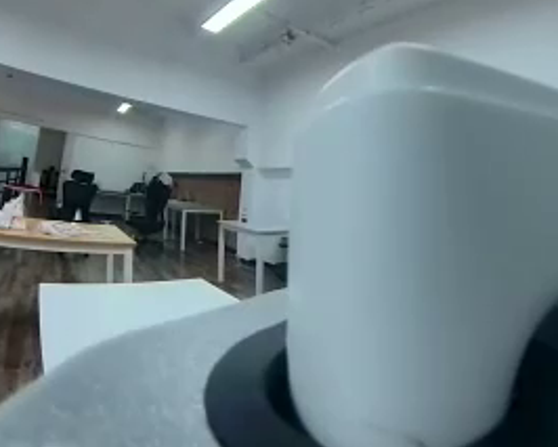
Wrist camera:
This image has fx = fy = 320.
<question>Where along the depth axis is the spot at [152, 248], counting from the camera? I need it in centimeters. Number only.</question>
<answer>502</answer>
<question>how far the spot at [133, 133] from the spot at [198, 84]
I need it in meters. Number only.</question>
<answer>2.11</answer>
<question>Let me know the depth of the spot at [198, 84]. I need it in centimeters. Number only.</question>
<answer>395</answer>
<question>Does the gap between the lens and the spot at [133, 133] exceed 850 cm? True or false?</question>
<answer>False</answer>
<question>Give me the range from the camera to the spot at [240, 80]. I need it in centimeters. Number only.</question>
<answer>422</answer>
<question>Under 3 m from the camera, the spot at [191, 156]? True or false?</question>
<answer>False</answer>
